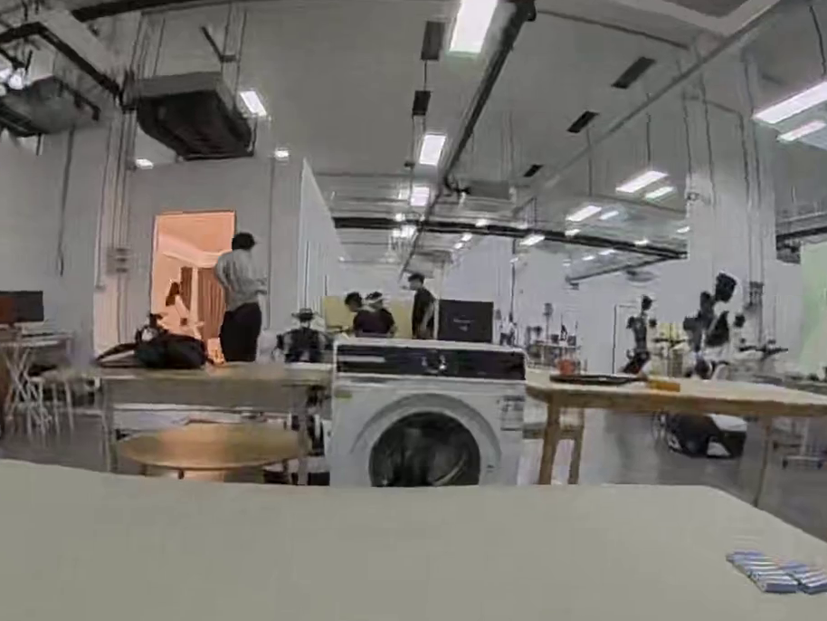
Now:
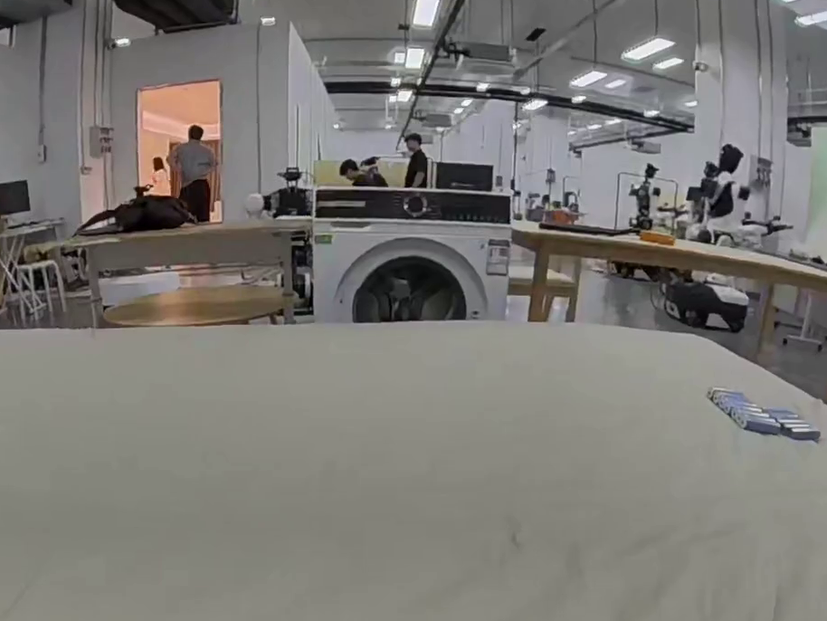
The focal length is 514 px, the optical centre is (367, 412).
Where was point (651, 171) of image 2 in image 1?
[647, 303]
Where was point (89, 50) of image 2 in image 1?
[111, 169]
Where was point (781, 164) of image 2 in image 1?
[772, 284]
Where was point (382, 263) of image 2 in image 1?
[399, 418]
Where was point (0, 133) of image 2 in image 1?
[21, 240]
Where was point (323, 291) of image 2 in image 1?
[340, 441]
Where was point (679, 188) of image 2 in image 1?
[675, 319]
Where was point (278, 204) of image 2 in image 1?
[291, 344]
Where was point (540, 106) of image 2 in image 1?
[537, 241]
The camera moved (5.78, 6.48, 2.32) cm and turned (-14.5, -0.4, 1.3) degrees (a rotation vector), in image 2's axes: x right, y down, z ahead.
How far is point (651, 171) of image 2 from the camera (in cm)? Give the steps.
Match in image 1: (647, 303)
Lens distortion: too large to triangulate
Estimated depth ≈ 543.2 cm
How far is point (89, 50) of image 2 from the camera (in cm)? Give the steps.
Match in image 1: (111, 169)
Lens distortion: too large to triangulate
Estimated depth ≈ 453.2 cm
